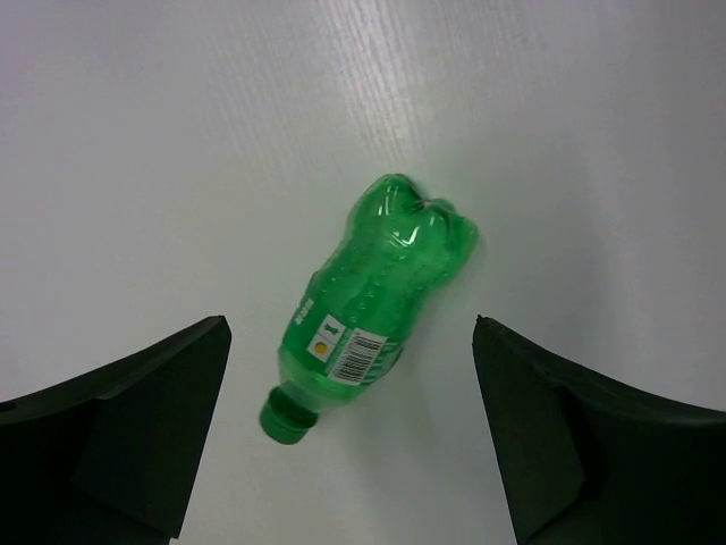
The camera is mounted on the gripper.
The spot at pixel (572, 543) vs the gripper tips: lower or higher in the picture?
lower
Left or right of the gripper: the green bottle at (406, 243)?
right
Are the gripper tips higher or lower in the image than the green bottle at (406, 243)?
lower
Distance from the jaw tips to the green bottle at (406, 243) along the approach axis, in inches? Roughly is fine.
2
